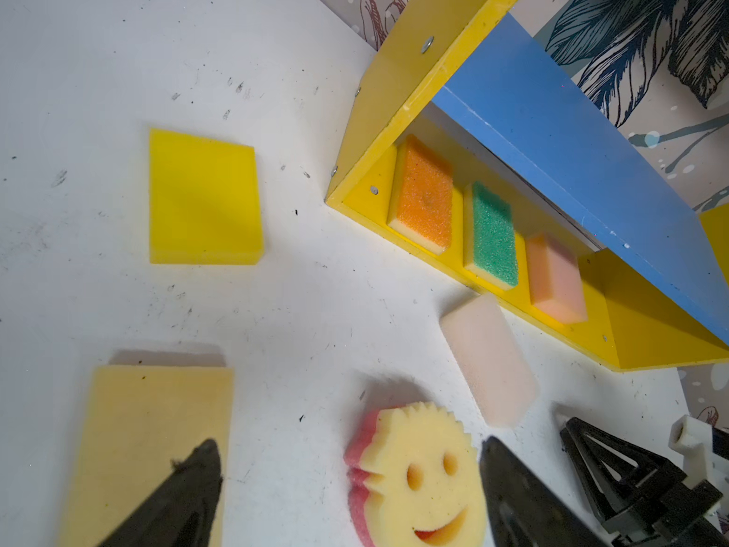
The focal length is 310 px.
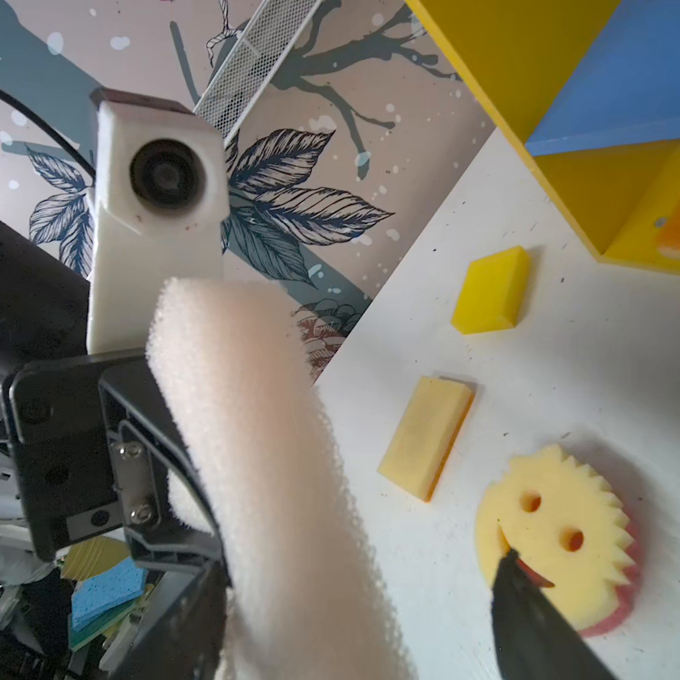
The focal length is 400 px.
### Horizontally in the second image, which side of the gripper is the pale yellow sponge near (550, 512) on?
right

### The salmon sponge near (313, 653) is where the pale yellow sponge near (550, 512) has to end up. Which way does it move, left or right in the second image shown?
left

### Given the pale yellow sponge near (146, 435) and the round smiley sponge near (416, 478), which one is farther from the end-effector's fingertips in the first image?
the round smiley sponge

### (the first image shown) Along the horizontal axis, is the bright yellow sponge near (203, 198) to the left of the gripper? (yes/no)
yes

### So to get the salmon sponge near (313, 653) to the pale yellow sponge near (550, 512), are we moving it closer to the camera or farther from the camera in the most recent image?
farther

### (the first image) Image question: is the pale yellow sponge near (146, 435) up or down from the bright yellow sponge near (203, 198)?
down

